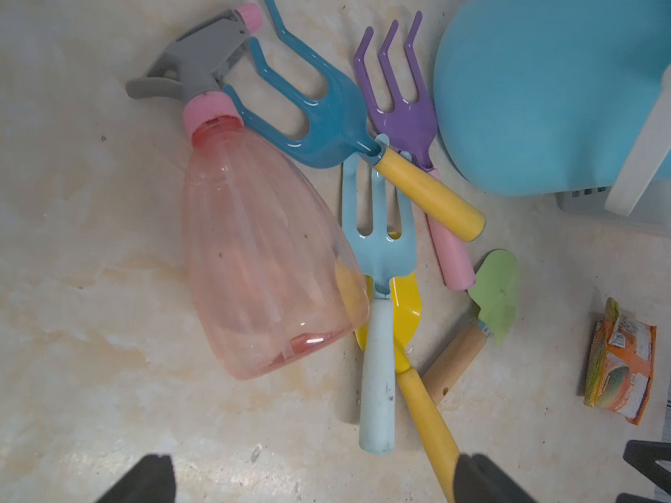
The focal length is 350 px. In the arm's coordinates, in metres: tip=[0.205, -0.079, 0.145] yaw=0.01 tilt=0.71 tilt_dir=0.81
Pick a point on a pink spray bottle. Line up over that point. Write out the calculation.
Pink spray bottle: at (276, 281)
Going straight down, the gripper lands at: (190, 357)
Error right in the picture ~ 0.018 m
Error up in the picture ~ 0.045 m
Picture right, in the arm's axes = (cos(yaw), sin(yaw)) = (cos(0.01), sin(0.01)) = (1.000, 0.010)
Picture up, in the arm's axes = (-sin(yaw), cos(yaw)) = (-0.010, 1.000)
Move = error right * picture right + error up * picture up = 0.018 * (1.000, 0.010) + 0.045 * (-0.010, 1.000) = (0.018, 0.045) m
Target = tip + move = (0.205, -0.079) + (0.018, 0.045) = (0.223, -0.034) m
Distance to move = sqrt(0.018**2 + 0.045**2) = 0.048 m
Lined up before moving (within 0.02 m)? 0.048 >= 0.02, so no
